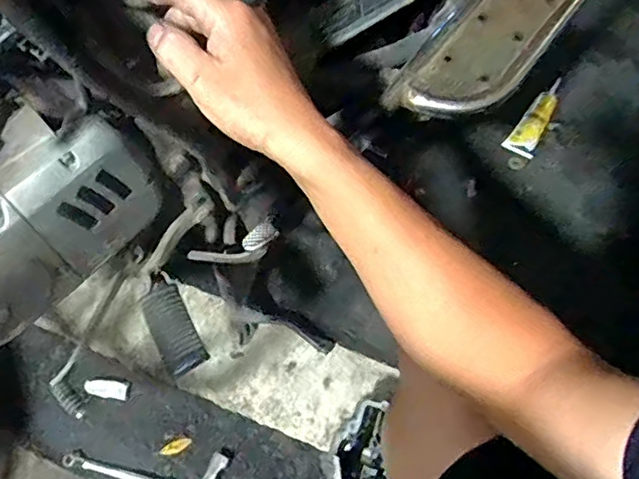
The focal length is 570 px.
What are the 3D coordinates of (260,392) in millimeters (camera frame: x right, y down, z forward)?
(-87, 227, 840)

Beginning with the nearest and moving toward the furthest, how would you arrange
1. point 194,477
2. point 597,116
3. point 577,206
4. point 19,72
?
point 19,72 < point 194,477 < point 577,206 < point 597,116

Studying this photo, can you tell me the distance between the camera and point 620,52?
44.31 inches

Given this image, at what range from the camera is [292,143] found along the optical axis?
1.165 feet

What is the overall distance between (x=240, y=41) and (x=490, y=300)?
229 millimetres

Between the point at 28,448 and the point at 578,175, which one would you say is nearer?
the point at 28,448

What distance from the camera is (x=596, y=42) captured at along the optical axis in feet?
3.66

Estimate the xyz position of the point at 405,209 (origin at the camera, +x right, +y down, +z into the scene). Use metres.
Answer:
(0.057, -0.020, 0.381)

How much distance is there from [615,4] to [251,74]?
959mm

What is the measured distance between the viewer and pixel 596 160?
3.498ft

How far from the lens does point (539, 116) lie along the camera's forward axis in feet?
3.66

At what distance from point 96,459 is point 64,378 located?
31.8 cm

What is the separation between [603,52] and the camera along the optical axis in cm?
112.8

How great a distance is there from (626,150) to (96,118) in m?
0.98

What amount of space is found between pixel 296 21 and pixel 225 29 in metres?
0.31

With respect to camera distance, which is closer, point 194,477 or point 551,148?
point 194,477

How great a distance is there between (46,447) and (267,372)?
1.071ft

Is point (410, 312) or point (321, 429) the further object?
point (321, 429)

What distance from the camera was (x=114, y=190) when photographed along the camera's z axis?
1.643 ft

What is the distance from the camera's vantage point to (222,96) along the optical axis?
0.34m

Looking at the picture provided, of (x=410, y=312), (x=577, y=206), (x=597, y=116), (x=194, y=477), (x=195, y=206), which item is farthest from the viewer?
(x=597, y=116)

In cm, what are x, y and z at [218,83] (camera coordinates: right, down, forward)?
(-6.0, -9.3, 34.0)

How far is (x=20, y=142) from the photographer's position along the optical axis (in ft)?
1.49
